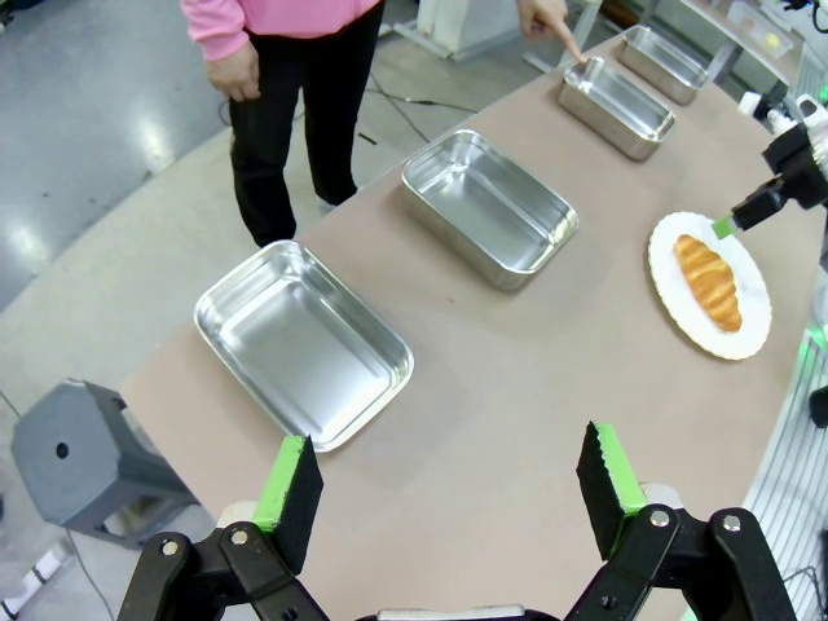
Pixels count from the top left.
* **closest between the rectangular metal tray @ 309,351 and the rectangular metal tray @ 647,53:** rectangular metal tray @ 309,351
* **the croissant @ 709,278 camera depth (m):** 0.52
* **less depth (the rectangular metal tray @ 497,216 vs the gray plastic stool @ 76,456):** rectangular metal tray
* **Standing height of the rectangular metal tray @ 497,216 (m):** 0.05
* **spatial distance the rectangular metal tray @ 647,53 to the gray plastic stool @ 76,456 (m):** 1.44
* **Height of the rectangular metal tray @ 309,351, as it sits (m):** 0.05
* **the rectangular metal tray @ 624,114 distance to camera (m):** 0.68
